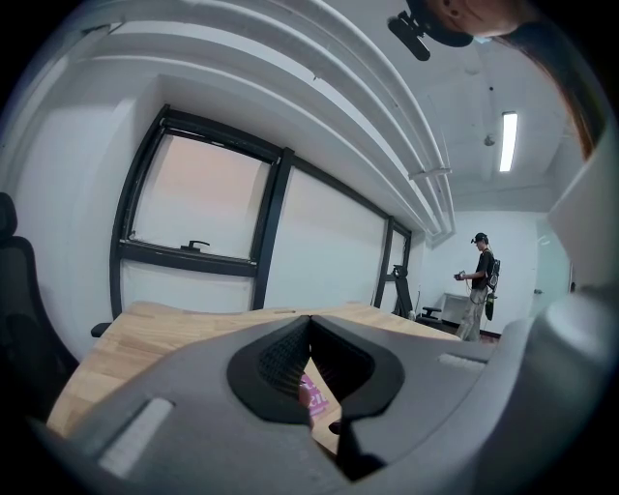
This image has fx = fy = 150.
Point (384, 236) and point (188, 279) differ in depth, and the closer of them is point (188, 279).
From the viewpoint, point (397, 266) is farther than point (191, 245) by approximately 895 millimetres.
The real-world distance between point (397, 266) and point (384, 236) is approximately 536 millimetres.
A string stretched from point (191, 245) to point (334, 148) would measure 1140 millimetres.
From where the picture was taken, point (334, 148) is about 922 millimetres away.
